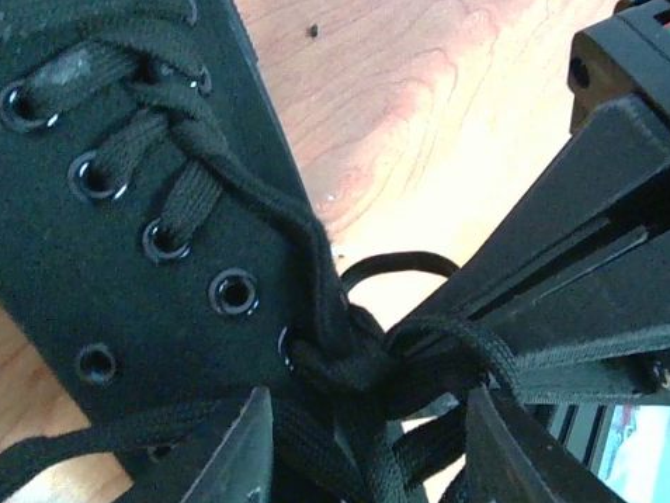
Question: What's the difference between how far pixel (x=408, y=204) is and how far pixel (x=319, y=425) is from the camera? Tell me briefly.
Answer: Pixel (x=408, y=204) is 12.6 cm farther back.

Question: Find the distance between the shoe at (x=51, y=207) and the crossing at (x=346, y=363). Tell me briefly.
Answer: roughly 6.0 cm

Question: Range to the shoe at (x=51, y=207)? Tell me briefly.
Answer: I'd estimate 9.8 cm.

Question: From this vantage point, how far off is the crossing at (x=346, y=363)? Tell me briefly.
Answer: Depth: 10.6 cm.

